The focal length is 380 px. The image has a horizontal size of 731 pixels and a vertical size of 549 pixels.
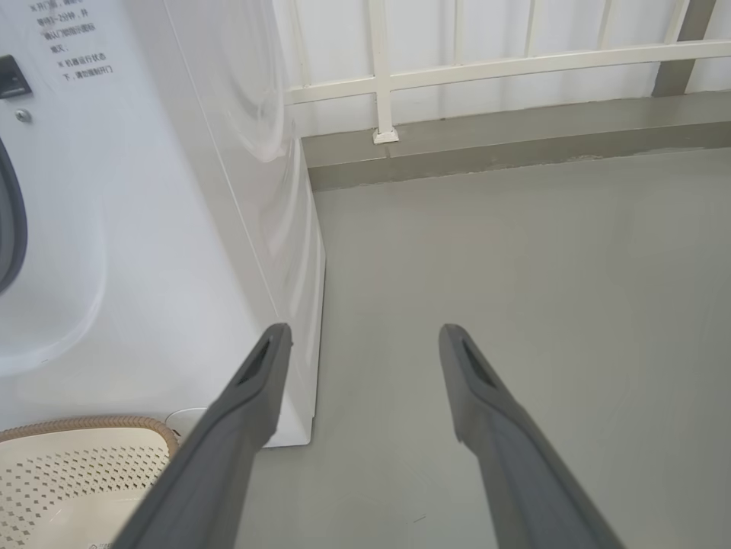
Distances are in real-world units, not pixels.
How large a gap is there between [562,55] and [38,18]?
1241mm

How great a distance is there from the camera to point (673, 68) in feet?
3.98

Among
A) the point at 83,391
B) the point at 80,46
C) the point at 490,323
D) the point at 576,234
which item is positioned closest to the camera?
the point at 80,46

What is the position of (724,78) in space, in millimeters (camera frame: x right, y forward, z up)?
(1142, 1212, 625)

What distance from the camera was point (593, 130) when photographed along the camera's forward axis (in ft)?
3.54

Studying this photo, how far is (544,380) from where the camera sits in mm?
550

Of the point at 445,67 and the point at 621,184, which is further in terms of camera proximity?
the point at 445,67

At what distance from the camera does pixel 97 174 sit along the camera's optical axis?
0.788ft

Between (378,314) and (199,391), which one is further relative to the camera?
(378,314)

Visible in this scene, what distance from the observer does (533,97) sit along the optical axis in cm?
126.1

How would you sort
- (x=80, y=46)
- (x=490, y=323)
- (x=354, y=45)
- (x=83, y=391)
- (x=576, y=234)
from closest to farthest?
(x=80, y=46)
(x=83, y=391)
(x=490, y=323)
(x=576, y=234)
(x=354, y=45)

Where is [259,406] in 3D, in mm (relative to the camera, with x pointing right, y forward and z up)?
(-23, 78, -28)

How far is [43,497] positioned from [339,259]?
2.090 ft

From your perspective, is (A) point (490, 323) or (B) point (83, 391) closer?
(B) point (83, 391)

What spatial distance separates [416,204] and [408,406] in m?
0.60

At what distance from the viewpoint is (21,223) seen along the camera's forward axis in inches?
11.11

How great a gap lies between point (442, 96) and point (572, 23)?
39.4 cm

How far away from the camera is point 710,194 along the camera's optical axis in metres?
0.89

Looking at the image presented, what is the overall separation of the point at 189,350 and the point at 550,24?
1.28m

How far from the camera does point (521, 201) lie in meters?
0.95

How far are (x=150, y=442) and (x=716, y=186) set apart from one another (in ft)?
4.17

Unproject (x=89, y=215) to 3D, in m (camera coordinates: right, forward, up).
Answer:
(-0.209, 0.276, 0.045)

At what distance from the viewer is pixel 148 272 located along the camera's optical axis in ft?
0.95
